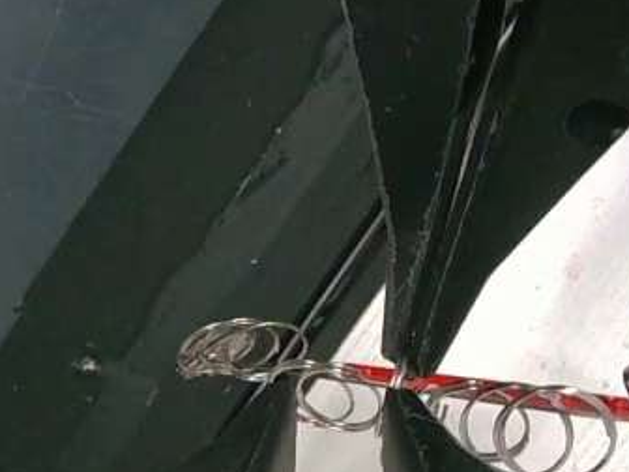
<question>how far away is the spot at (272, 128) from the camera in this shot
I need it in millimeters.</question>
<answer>~378 mm</answer>
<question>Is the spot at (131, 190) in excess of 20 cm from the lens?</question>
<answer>yes</answer>
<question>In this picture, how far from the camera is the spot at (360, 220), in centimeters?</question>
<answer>~35.6 cm</answer>
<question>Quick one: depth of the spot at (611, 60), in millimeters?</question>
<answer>~87 mm</answer>
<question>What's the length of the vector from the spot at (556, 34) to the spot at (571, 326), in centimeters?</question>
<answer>~25.3 cm</answer>
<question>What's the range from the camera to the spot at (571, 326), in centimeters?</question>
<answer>~31.7 cm</answer>
